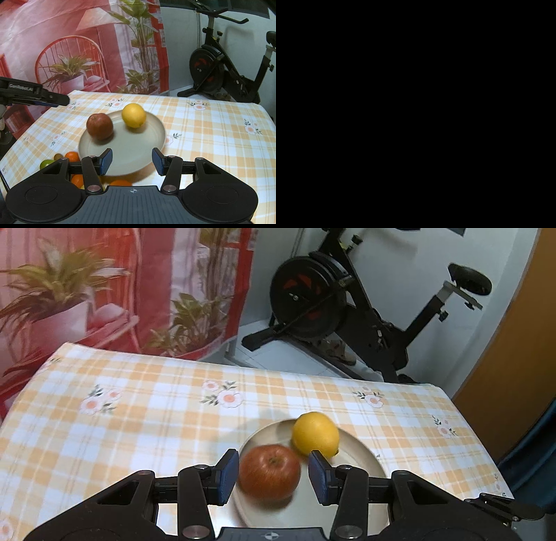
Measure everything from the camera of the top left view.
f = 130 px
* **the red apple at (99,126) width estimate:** 6 cm
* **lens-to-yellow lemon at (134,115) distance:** 29 cm
